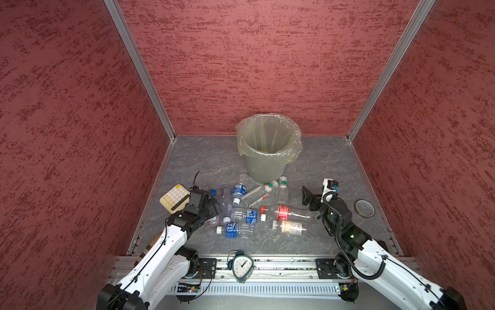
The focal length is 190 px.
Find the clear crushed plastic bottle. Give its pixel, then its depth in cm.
(226, 193), 94.5 cm
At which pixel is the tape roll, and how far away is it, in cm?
(363, 207), 93.6 cm
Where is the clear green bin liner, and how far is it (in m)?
(279, 136), 0.973 m
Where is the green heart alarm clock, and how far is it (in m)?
(241, 265), 0.731 m
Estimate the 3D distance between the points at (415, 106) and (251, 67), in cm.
73.0
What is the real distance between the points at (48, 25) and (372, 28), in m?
1.106
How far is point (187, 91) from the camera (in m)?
1.019
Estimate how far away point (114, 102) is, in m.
0.760
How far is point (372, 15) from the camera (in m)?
0.747
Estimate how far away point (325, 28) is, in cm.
77.6
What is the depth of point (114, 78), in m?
0.755
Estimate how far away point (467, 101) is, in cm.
58.9
